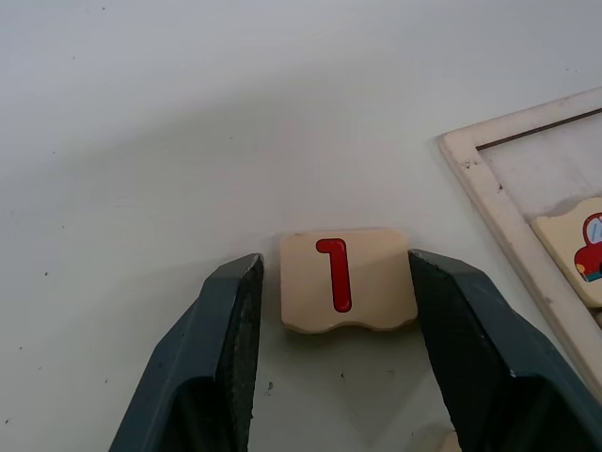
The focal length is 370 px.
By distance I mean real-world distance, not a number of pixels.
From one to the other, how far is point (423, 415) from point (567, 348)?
0.041 metres

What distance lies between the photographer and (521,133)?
0.122 metres

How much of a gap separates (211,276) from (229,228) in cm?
3.7

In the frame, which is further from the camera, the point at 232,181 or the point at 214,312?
the point at 232,181

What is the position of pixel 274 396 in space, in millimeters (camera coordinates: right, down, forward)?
(-7, 42, 91)

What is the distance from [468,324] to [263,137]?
0.089 meters

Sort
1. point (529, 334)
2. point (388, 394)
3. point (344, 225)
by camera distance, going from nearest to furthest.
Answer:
point (529, 334)
point (388, 394)
point (344, 225)

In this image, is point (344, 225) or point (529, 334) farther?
point (344, 225)

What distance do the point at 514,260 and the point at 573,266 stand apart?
14mm

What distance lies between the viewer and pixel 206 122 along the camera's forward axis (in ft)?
0.431

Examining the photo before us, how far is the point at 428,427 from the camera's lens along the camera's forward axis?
0.086 metres

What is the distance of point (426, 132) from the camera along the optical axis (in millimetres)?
125

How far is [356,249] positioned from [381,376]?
34mm

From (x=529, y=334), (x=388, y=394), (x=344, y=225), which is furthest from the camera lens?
(x=344, y=225)

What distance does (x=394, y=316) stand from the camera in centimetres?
9.6

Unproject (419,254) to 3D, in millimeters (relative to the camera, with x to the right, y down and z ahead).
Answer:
(31, 8, 98)

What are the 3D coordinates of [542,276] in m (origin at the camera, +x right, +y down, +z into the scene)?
(0.065, 0.014, 0.100)

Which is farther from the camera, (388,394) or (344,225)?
(344,225)

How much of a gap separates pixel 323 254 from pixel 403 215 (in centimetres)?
2.8

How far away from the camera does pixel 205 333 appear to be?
6.3cm

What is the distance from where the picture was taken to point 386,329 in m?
0.095

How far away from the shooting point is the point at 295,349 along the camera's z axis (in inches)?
3.78

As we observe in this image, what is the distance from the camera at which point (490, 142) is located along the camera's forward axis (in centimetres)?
12.0
